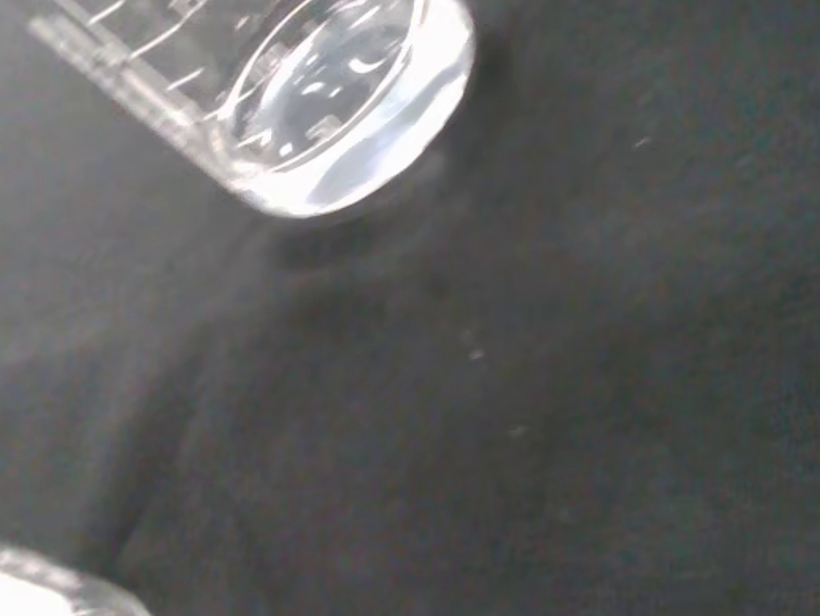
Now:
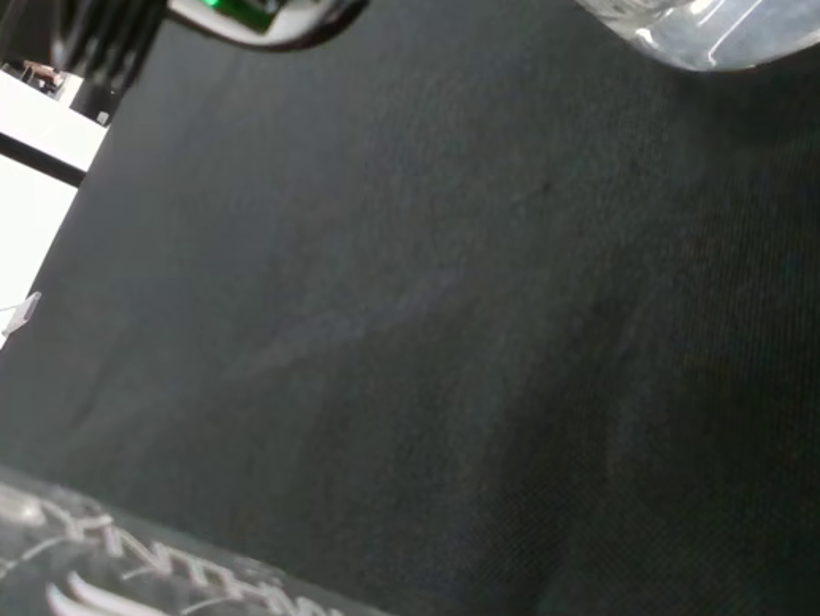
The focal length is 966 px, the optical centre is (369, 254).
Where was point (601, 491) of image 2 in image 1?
[172, 477]
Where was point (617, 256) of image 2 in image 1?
[203, 327]
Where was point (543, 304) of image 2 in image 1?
[155, 352]
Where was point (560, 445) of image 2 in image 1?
[153, 448]
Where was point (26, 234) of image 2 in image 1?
out of view
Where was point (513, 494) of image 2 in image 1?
[120, 479]
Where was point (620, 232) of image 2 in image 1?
[207, 311]
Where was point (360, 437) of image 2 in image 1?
[18, 437]
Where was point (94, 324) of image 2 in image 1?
out of view
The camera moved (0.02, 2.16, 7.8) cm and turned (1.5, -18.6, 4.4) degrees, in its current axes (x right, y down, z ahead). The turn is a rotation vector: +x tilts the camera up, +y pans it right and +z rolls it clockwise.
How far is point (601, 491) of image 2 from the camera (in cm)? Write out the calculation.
In image 1: (172, 477)
Lens distortion: small
With the camera's turn undone = (172, 477) rotated by (-1.5, 18.6, -4.4) degrees = (507, 504)
Parallax in x = 507 - 601 = -94 px
Pixels from centre = 507 - 369 = 138 px
Depth = (focal length * move right - pixels from centre * move ahead) / parallax = (966 * 0.02 - 138 * 7.8) / (-94) = (19.32 - 1076.4) / (-94) = -1057.08 / (-94) = 11.2 cm
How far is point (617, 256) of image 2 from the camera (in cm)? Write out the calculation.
In image 1: (203, 327)
Lens distortion: small
With the camera's turn undone = (203, 327) rotated by (-1.5, 18.6, -4.4) degrees = (526, 353)
Parallax in y = 353 - 256 = 97 px
Pixels from centre = 353 - 254 = 99 px
Depth = (focal length * move down - pixels from centre * move ahead) / parallax = (966 * 2.16 - 99 * 7.8) / 97 = (2086.56 - 772.2) / 97 = 1314.36 / 97 = 13.6 cm
